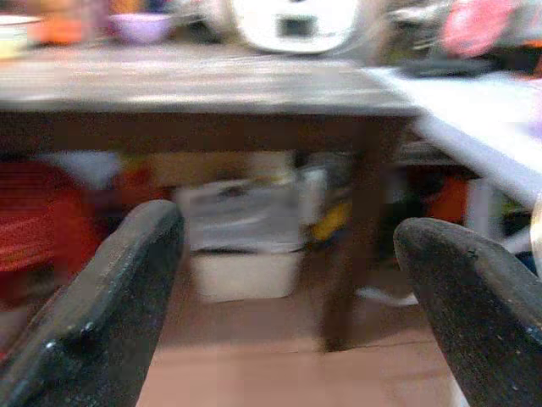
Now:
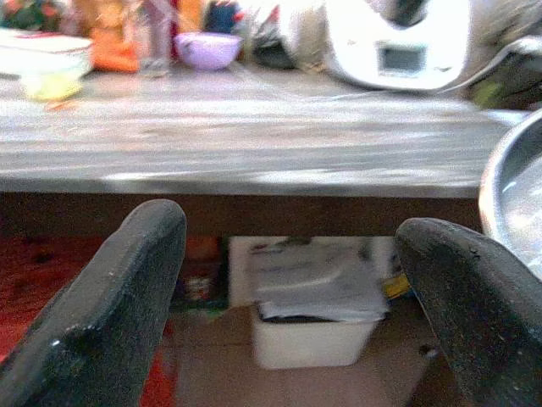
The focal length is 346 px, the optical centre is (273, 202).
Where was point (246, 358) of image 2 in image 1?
[195, 292]
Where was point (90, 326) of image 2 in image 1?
on the gripper
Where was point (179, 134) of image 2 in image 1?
[88, 77]
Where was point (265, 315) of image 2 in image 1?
[202, 248]
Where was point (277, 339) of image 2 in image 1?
[216, 271]
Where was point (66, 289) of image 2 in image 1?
on the gripper
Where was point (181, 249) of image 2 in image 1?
on the gripper
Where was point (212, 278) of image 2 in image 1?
hidden
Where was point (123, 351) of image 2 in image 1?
on the gripper
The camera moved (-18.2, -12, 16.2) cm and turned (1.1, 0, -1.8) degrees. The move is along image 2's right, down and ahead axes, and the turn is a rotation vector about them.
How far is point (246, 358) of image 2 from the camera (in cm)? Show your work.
In image 1: (195, 292)
Lens distortion: small
With the camera's turn undone = (195, 292) rotated by (-1.1, 0, 1.8) degrees = (192, 297)
Disparity in y = 297 - 358 = -61 px
Pixels from centre = 297 - 202 = 95 px
Depth = (focal length * move down - pixels from centre * move ahead) / disparity = (346 * (-12) - 95 * 16.2) / (-61) = (-4152 - 1539) / (-61) = -5691 / (-61) = 93.3 cm
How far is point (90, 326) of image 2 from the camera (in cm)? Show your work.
In image 1: it moves with the camera, so can't triangulate
Depth ≈ 5.5 cm
